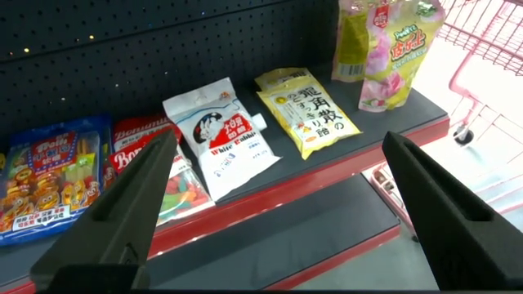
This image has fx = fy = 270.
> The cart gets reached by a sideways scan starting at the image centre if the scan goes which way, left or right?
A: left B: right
B: right
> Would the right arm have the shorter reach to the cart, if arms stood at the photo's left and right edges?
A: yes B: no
A: yes
